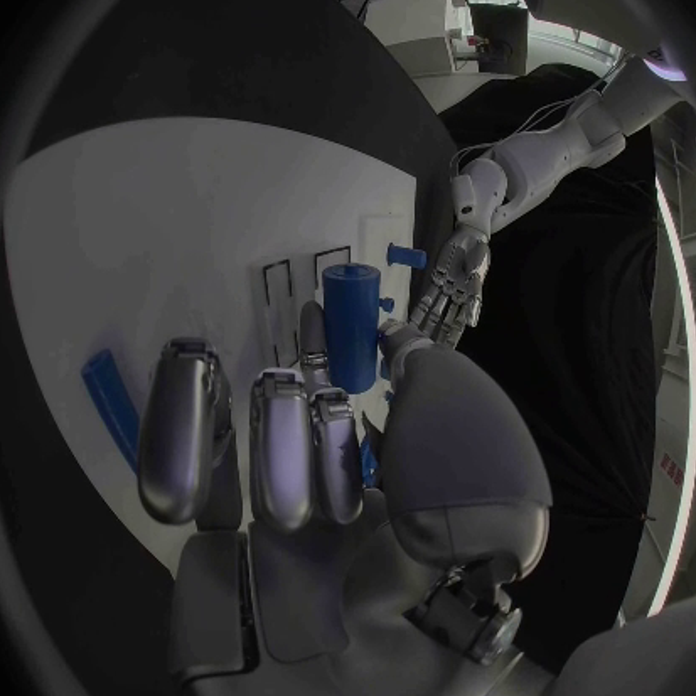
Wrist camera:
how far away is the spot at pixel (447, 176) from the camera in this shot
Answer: 44.8 cm
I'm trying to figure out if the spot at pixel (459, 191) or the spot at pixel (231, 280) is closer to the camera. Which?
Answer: the spot at pixel (231, 280)
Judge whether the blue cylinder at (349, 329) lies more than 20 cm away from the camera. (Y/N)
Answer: N
